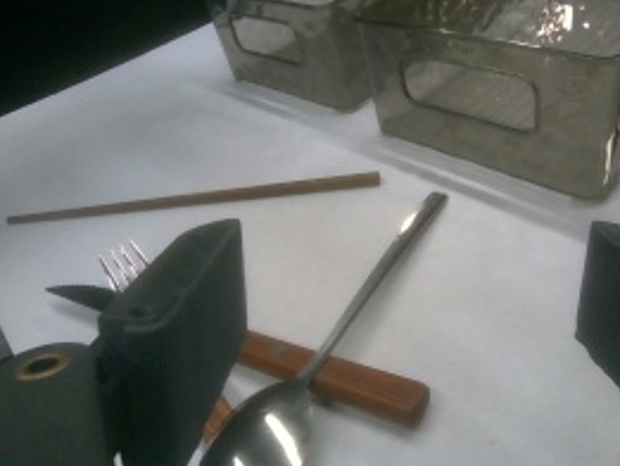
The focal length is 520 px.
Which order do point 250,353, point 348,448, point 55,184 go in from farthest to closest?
1. point 55,184
2. point 250,353
3. point 348,448

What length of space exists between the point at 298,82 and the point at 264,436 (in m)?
0.27

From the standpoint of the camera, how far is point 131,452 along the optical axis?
0.243ft

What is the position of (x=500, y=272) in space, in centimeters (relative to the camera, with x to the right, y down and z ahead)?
(8.6, 1.8, 22.5)

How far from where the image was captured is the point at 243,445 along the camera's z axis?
0.589ft

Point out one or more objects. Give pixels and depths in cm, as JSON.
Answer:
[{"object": "spoon", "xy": [274, 433], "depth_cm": 18.1}]

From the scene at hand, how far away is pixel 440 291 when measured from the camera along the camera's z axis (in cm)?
22.6

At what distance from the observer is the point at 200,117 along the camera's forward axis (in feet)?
1.36

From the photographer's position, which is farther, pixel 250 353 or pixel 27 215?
pixel 27 215

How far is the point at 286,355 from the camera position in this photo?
209mm

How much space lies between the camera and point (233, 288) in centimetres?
9.4

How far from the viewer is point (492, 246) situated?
23.7 centimetres

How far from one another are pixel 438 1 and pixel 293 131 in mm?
131

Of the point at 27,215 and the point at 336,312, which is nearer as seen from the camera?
the point at 336,312

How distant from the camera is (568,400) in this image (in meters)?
0.17

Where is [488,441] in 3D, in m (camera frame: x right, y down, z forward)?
(0.061, 0.071, 0.173)

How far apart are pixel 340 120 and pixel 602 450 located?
0.856ft

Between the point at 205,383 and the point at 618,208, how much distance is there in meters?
0.22
